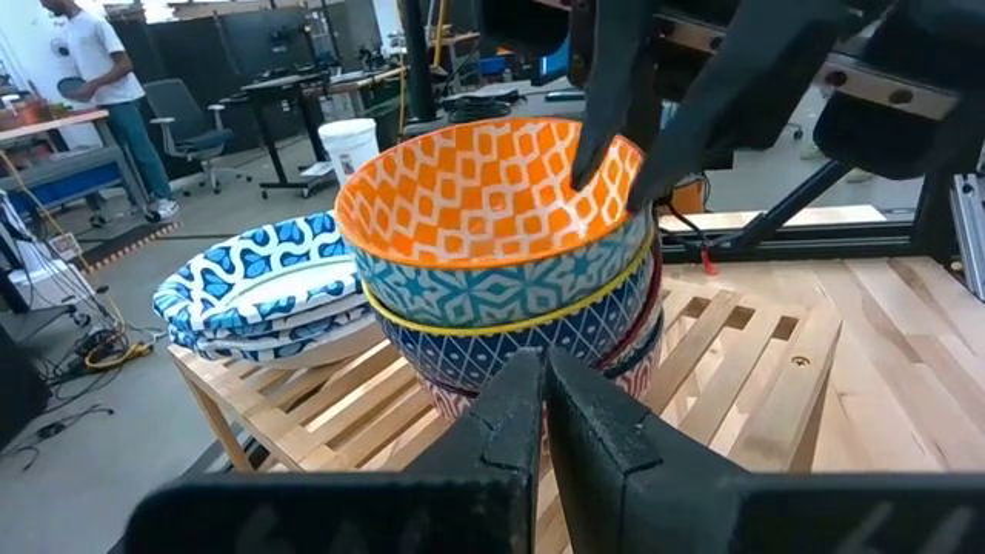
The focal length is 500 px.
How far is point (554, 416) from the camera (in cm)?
8.9
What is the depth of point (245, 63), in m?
4.022
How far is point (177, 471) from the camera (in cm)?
173.8
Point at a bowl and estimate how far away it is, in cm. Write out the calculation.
Position in the image: (453, 354)
Endpoints: (394, 344), (641, 302)
Span in the image = sqrt((641 - 394)^2 + (344 - 302)^2) = 251 px
Real span: about 9.4 cm
Distance = focal length * real span / span in the image = 500 * 9.4 / 251 = 18.7 cm
